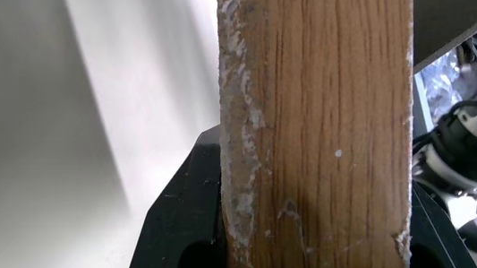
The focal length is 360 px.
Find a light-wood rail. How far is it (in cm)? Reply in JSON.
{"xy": [319, 116], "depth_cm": 5.7}
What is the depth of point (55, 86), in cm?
12.4
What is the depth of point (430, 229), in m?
0.07
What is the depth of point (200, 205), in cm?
6.5
